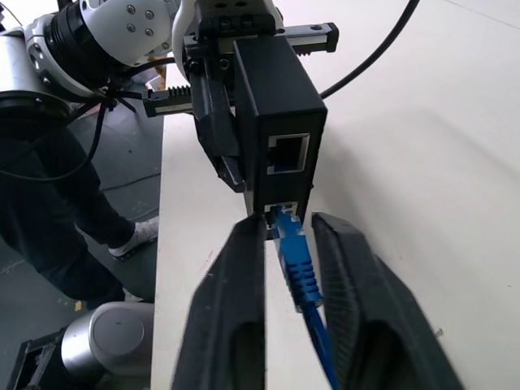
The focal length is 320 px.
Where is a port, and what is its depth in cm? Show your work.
Position in the image: (288, 149)
Endpoints: (268, 153), (306, 153)
Size in the image = 306 - 268 = 38 px
Actual size ≈ 1.2 cm
Distance from the camera = focal length × actual size / size in the image = 320 × 1.2 / 38 = 10.1 cm
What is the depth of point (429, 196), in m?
0.226
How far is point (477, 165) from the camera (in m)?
0.232
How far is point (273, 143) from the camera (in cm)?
9.7
